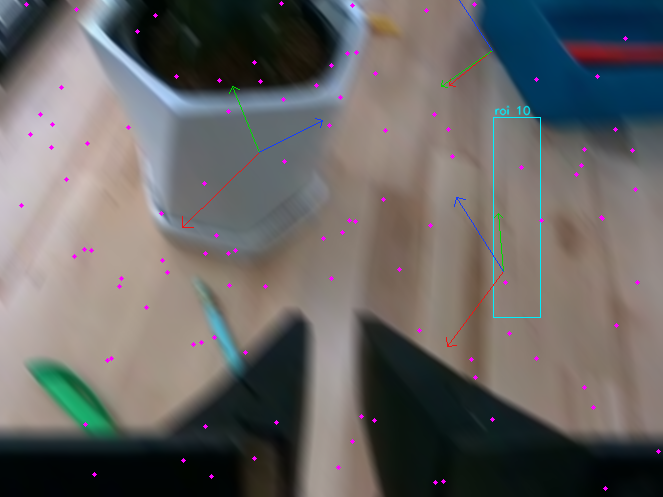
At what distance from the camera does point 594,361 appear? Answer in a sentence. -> I'd estimate 0.333 meters.
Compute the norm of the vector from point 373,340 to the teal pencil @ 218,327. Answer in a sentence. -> It comes to 0.221 meters.
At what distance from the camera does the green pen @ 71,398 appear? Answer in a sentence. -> It's 0.256 meters away.
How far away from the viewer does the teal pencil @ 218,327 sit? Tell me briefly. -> Estimated at 0.296 meters.
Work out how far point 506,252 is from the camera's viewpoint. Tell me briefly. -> Roughly 0.368 meters.
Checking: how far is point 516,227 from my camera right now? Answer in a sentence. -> Point 516,227 sits about 0.382 meters away.
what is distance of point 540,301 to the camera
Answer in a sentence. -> It's about 0.350 meters away.
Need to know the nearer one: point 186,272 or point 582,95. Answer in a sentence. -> Point 186,272 is in front.
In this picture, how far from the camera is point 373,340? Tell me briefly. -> Close to 0.092 meters.
